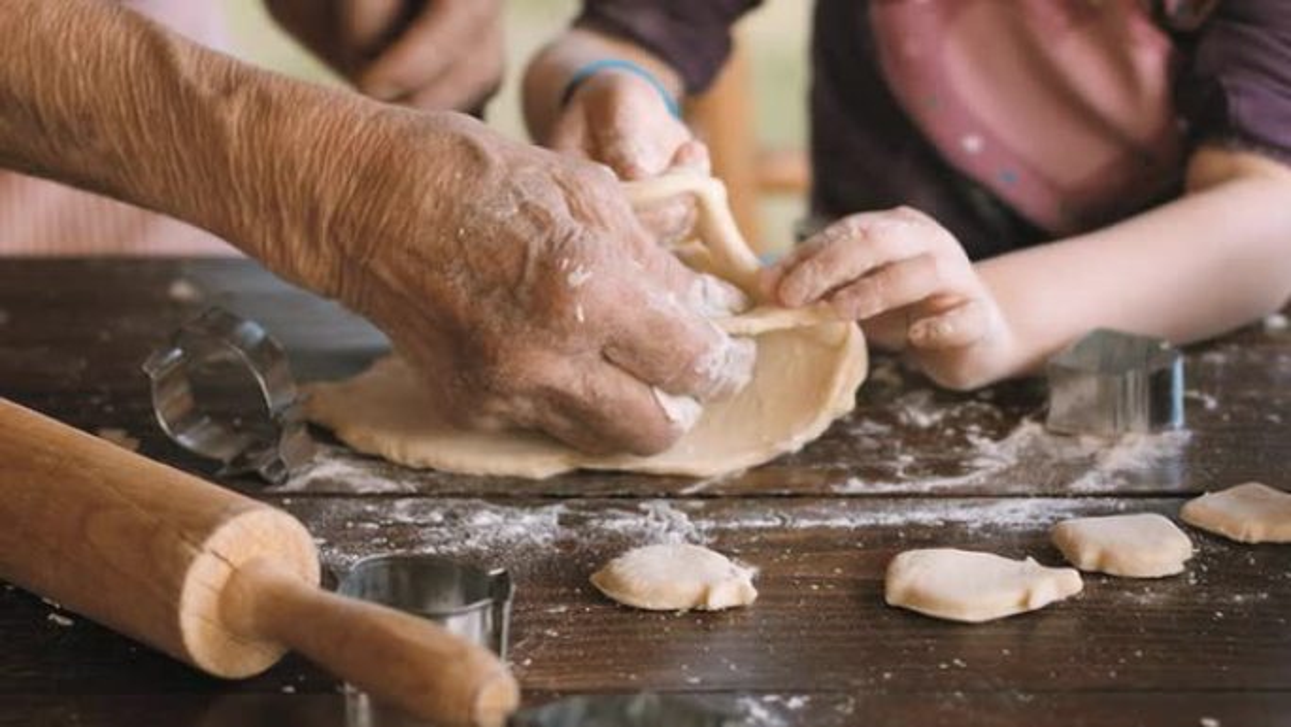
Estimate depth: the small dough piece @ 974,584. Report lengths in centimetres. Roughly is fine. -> 87
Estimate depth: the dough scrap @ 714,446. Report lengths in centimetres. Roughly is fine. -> 100
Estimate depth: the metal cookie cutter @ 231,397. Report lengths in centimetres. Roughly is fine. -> 107
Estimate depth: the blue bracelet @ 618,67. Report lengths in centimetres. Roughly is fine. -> 120
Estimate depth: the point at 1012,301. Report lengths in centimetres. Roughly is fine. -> 107
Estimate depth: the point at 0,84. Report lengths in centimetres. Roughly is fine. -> 98
